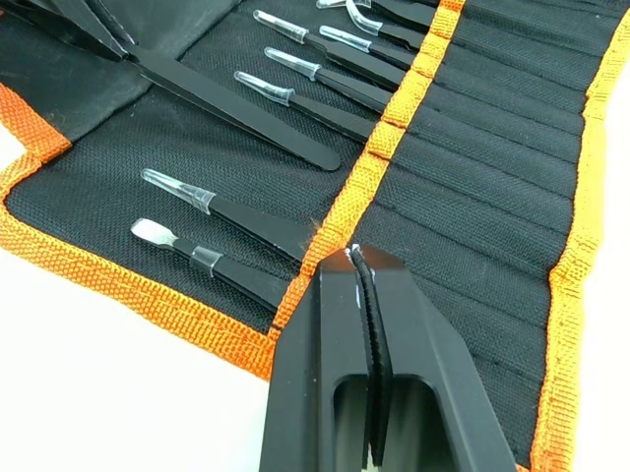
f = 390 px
Q1. What distance separates the surface at 44,242 from the camera? Give it in centimetres. Just the number.
A1. 10.5

Q2. distance camera the surface at 491,384
Give it in centimetres. Just the number.
A2. 9.2

Q3. how far away is the surface at 546,347 from the surface at 491,384
Give it in centimetres. Just the number.
A3. 1.9

Q4. Would you say the surface at 487,17 or the surface at 67,420 is farther from the camera?
A4. surface at 487,17

Q5. what depth is the surface at 267,220 at
Give it in centimetres. Just the number.
A5. 11.1

Q6. What's the camera's distance to the surface at 546,347? Give it in centimetres. Just the number.
A6. 9.7

Q7. What's the distance from my viewpoint to the surface at 216,325? Give it in centimetres. Just the number.
A7. 9.8

Q8. Please estimate how far the surface at 487,17 lies from the surface at 267,220. Give it in centimetres. Just the number.
A8. 12.9

